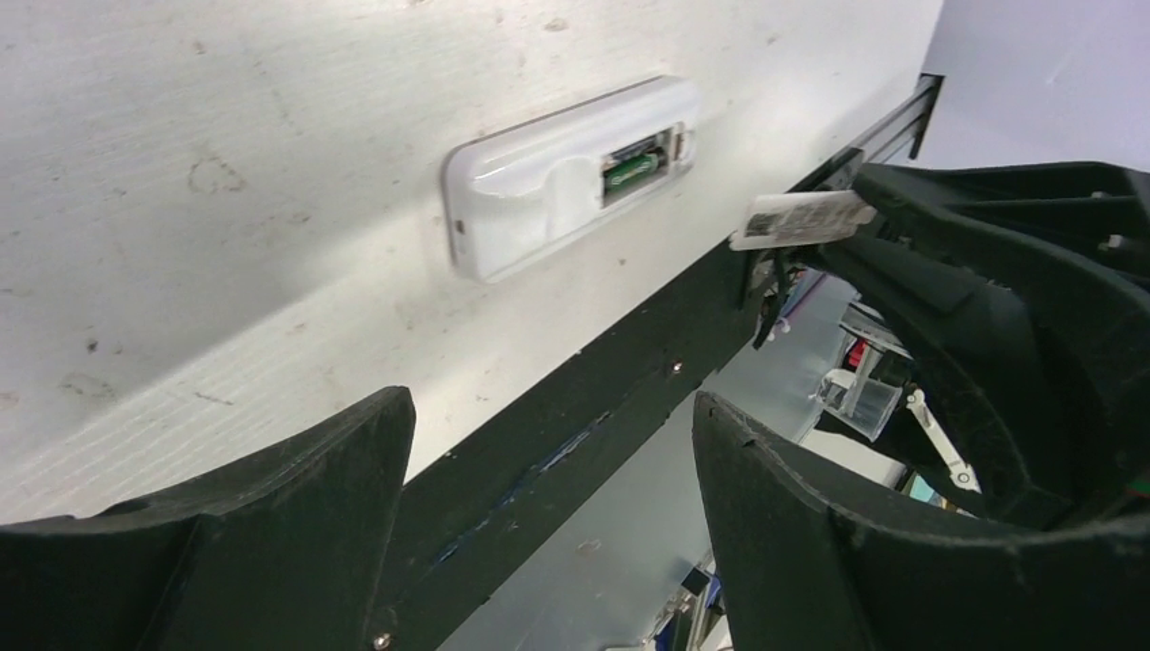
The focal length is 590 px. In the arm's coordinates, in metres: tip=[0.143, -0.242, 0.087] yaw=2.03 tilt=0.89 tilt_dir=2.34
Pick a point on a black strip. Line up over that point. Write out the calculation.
Black strip: at (597, 393)
Where the gripper would land: (372, 289)
Error right in the picture ≈ 0.122 m
Error up in the picture ≈ -0.130 m
Picture right, in the arm's axes = (cos(yaw), sin(yaw)) = (cos(2.03), sin(2.03)) = (-0.443, 0.896)
Picture up, in the arm's axes = (-sin(yaw), cos(yaw)) = (-0.896, -0.443)
Move = error right × picture right + error up × picture up = 0.122 × (-0.443, 0.896) + (-0.130) × (-0.896, -0.443) = (0.062, 0.167) m
Target = tip + move = (0.143, -0.242) + (0.062, 0.167) = (0.205, -0.075) m
Distance to move = √(0.062² + 0.167²) = 0.178 m
Already lined up (within 0.02 m)? 0.178 ≥ 0.02, so no
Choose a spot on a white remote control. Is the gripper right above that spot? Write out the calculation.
White remote control: at (543, 183)
Where the gripper would land: (372, 289)
Error right in the picture ≈ 0.059 m
Error up in the picture ≈ 0.023 m
Picture right, in the arm's axes = (cos(yaw), sin(yaw)) = (cos(2.03), sin(2.03)) = (-0.443, 0.896)
Picture up, in the arm's axes = (-sin(yaw), cos(yaw)) = (-0.896, -0.443)
Move = error right × picture right + error up × picture up = 0.059 × (-0.443, 0.896) + 0.023 × (-0.896, -0.443) = (-0.047, 0.043) m
Target = tip + move = (0.143, -0.242) + (-0.047, 0.043) = (0.096, -0.199) m
Distance to move = √((-0.047)² + 0.043²) = 0.064 m
Lined up (within 0.02 m)? 0.064 ≥ 0.02, so no
